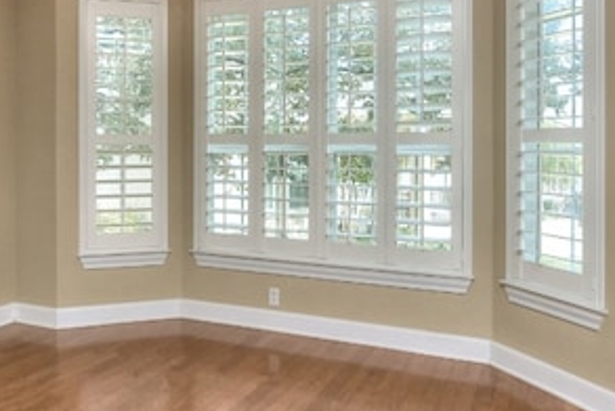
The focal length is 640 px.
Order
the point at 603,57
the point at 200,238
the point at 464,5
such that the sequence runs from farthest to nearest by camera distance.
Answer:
the point at 200,238
the point at 464,5
the point at 603,57

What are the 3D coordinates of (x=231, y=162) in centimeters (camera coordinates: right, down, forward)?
(-53, -30, 433)

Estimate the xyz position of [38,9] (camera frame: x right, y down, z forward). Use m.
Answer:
(-1.85, -1.35, 4.13)

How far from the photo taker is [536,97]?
338 centimetres

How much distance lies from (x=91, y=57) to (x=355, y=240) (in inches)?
84.0

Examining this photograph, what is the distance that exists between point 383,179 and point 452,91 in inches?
25.5

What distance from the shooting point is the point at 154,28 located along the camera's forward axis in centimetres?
434

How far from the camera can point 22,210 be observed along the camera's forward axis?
4.34 m

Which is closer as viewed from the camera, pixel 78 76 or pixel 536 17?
pixel 536 17

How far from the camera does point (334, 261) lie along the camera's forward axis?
4125mm

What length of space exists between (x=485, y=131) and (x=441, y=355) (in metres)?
1.31

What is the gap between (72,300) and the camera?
4.28 m

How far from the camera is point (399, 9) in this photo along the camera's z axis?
12.4 feet

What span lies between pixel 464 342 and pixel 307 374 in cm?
95

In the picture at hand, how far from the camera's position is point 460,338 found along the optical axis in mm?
3902

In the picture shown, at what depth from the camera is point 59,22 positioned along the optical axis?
13.4 ft

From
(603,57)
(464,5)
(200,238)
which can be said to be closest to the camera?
(603,57)

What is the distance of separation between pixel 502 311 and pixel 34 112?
322 cm

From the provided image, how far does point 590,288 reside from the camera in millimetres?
3183

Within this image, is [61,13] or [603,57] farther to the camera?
[61,13]

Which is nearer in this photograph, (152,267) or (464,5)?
(464,5)

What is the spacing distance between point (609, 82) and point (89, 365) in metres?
2.97

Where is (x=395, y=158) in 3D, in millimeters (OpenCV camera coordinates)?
(505, -291, 3913)
